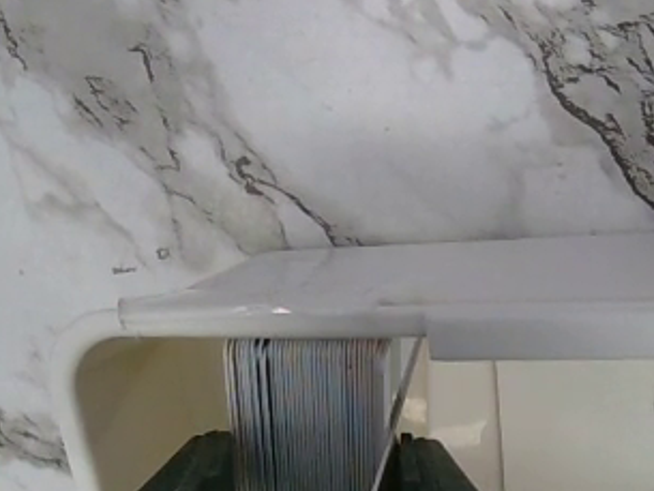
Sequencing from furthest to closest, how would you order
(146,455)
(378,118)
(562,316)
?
(378,118) > (146,455) > (562,316)

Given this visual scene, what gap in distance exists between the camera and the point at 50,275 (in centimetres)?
21.7

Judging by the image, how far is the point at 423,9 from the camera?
0.17 meters

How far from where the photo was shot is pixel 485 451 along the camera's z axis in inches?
7.32

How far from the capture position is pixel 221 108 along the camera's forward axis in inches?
7.50

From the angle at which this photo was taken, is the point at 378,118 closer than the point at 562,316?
No

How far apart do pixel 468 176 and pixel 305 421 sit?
0.07 m

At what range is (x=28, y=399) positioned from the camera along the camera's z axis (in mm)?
231

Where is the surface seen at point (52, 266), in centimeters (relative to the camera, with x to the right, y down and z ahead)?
(-6.9, 0.6, 21.6)

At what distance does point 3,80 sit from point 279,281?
9.6 centimetres

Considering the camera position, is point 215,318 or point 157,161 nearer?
point 215,318

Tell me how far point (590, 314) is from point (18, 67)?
0.15 m

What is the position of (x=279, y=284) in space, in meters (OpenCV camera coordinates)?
(-0.008, 0.007, 0.152)

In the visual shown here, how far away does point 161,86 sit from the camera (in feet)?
0.64

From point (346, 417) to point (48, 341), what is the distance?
4.75 inches

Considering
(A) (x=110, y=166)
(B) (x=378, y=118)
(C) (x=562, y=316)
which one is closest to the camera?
(C) (x=562, y=316)

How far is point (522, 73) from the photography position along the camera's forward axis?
0.555ft

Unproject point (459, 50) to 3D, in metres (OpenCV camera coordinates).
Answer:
(0.026, -0.038, 0.172)

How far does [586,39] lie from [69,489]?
179 millimetres

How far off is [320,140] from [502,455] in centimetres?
8.1

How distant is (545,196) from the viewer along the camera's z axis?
6.83 inches

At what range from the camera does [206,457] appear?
0.13 metres
